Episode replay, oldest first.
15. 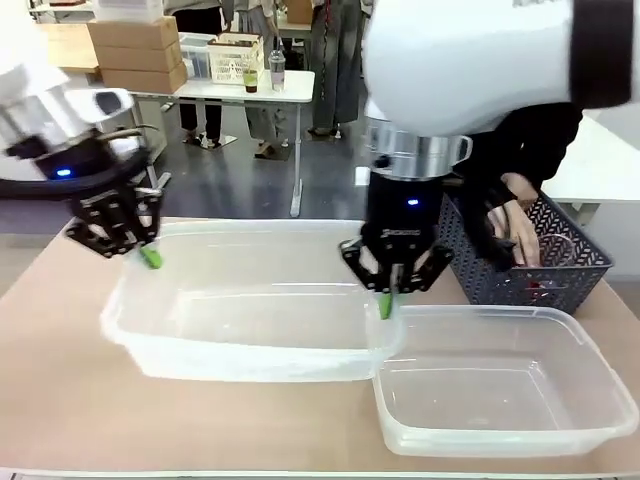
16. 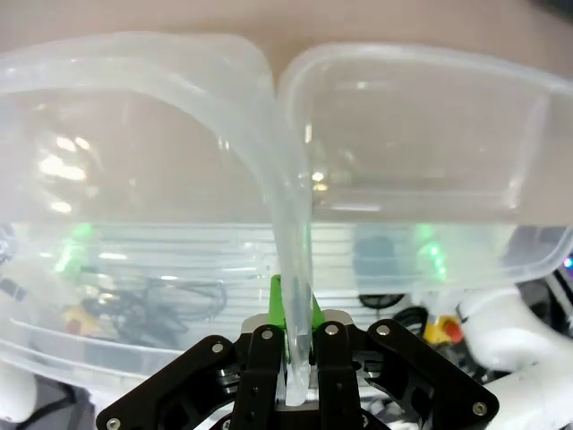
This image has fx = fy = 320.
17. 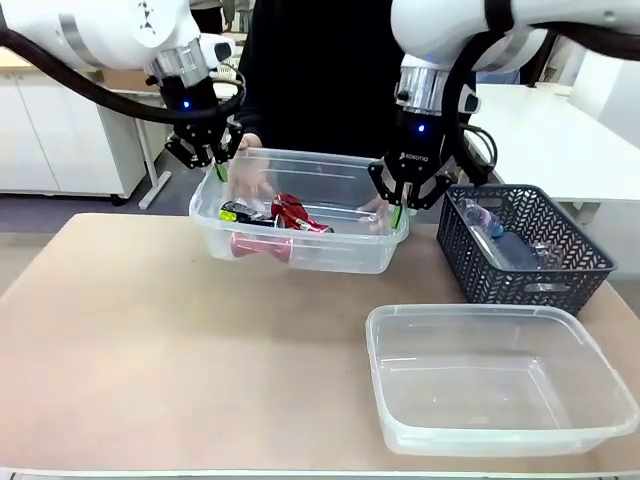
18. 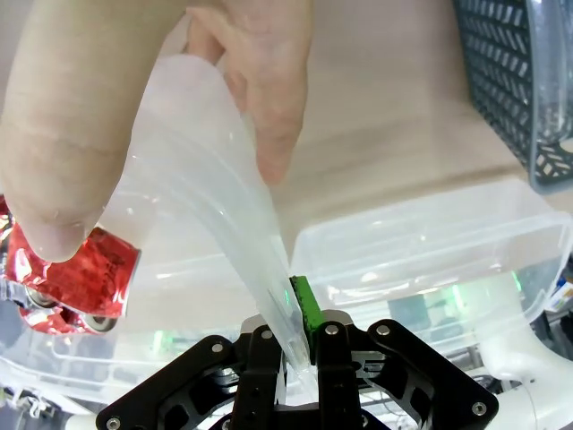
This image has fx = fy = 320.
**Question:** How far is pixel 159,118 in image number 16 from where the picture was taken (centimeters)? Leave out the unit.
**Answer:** 28.8

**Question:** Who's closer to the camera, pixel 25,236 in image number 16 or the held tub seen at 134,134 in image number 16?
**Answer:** held tub seen at 134,134 in image number 16

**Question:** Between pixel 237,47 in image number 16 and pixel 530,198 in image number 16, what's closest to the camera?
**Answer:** pixel 237,47 in image number 16

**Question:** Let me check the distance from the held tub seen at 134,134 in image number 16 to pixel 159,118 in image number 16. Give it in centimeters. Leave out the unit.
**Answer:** 3.4

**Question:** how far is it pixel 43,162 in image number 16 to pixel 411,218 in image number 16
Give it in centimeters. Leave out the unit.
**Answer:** 44.3

